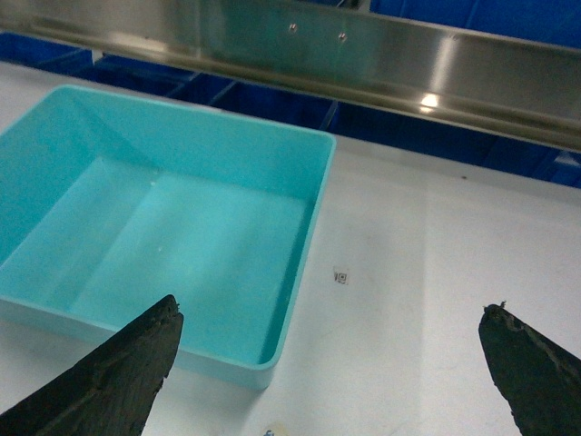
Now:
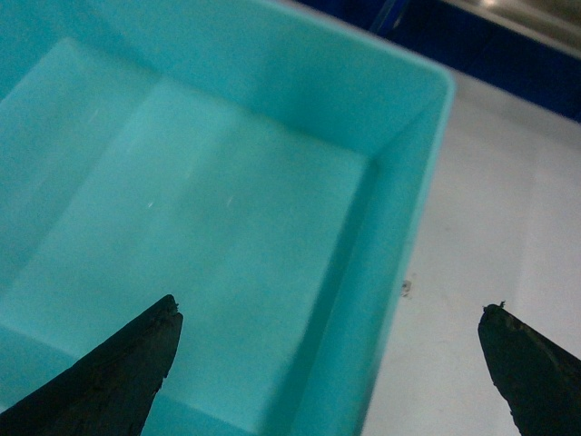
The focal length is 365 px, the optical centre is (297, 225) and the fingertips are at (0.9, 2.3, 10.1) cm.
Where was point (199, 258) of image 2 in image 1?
[195, 278]
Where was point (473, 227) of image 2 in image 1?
[388, 234]
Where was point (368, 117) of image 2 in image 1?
[297, 173]
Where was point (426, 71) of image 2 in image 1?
[318, 136]
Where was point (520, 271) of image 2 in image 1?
[425, 256]
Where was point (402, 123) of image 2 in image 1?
[316, 173]
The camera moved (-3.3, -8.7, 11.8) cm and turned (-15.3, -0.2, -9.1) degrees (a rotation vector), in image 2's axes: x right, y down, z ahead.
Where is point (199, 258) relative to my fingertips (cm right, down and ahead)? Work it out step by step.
In image 1: (195, 278)
Lens distortion: small
Corrected for the turn = (195, 278) rotated by (15.3, 0.2, 9.1) degrees = (197, 164)
Parallax in y = 164 - 258 = -94 px
Pixels from centre = 164 - 225 = -61 px
Depth = (focal length · move down - pixels from centre · move ahead) / parallax = (365 · (-8.7) - (-61) · 11.8) / (-94) = (-3175.5 - (-719.8)) / (-94) = -2455.7 / (-94) = 26.1 cm
Right of the camera = (x - centre x) · depth / focal length = (199 - 297) · 26.1 / 365 = -7.0 cm
Down from the camera = (y - centre y) · depth / focal length = (258 - 225) · 26.1 / 365 = 2.4 cm
From the fingertips = (right, down, depth) - fingertips = (-7.0, 2.4, 26.1) - (0.9, 2.3, 10.1) = (-7.9, 0.1, 16.0) cm
Between the fingers? no
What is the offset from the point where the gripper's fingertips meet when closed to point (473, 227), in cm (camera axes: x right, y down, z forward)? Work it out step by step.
In image 1: (388, 234)
Lens distortion: small
Corrected for the turn = (388, 234) rotated by (15.3, 0.2, 9.1) degrees = (397, 150)
Parallax in y = 150 - 227 = -77 px
Pixels from centre = 150 - 225 = -75 px
Depth = (focal length · move down - pixels from centre · move ahead) / parallax = (365 · (-8.7) - (-75) · 11.8) / (-77) = (-3175.5 - (-885)) / (-77) = -2290.5 / (-77) = 29.7 cm
Right of the camera = (x - centre x) · depth / focal length = (473 - 297) · 29.7 / 365 = 14.3 cm
Down from the camera = (y - centre y) · depth / focal length = (227 - 225) · 29.7 / 365 = 0.2 cm
From the fingertips = (right, down, depth) - fingertips = (14.3, 0.2, 29.7) - (0.9, 2.3, 10.1) = (13.4, -2.1, 19.6) cm
Between the fingers? no
